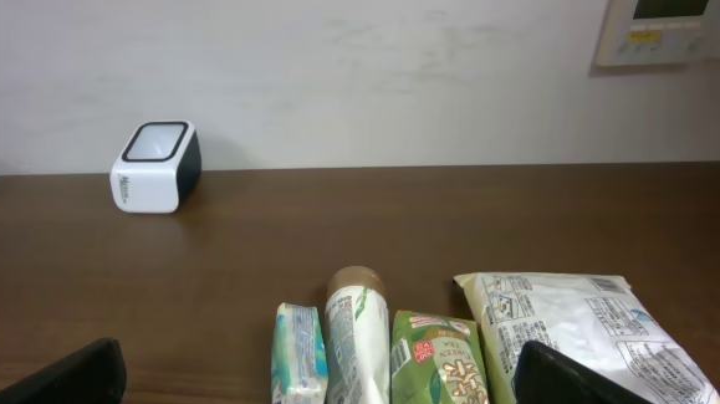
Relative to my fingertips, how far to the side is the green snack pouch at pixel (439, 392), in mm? Close to 69 millimetres to the right.
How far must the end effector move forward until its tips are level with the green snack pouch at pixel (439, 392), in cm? 9.7 centimetres along the approach axis.
